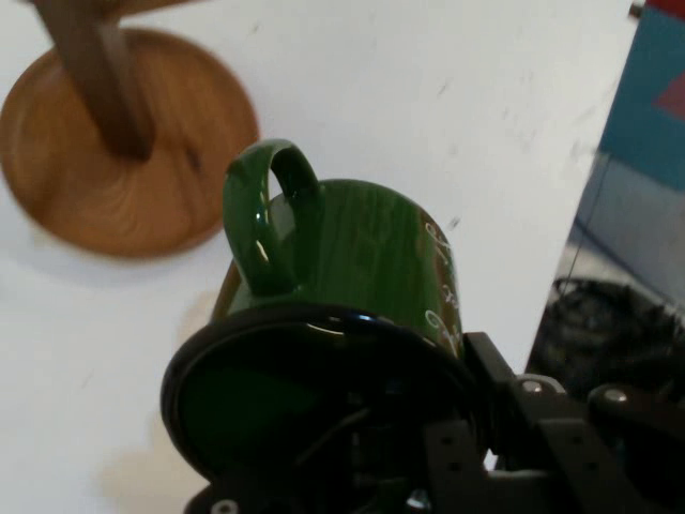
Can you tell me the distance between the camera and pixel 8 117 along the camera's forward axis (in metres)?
0.386

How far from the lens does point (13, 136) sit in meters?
0.383

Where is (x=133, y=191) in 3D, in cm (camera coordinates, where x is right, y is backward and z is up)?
(-12.4, -38.6, 3.9)

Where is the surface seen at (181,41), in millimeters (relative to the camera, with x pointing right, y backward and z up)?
(-104, -420, 139)

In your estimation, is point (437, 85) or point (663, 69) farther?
point (663, 69)

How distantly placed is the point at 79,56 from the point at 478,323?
255mm

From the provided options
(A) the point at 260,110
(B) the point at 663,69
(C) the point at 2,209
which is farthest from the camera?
(B) the point at 663,69

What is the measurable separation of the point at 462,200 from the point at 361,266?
0.877ft

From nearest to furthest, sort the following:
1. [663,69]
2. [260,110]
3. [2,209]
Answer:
[2,209] < [260,110] < [663,69]

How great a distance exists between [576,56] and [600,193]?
870mm

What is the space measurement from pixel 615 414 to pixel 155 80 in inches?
14.05

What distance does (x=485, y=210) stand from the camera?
40.9cm

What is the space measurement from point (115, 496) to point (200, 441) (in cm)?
20.0

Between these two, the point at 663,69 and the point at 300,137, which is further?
the point at 663,69

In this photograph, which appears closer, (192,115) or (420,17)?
(192,115)

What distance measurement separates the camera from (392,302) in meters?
0.147

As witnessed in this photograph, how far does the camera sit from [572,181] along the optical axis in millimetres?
422

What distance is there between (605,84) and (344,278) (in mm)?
370

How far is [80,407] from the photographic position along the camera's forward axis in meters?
0.348

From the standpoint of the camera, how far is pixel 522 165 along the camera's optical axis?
421mm

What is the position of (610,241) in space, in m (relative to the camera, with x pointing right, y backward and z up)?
(0.504, -1.229, 0.028)

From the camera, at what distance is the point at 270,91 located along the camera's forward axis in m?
0.419

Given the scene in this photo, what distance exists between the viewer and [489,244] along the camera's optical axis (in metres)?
0.403
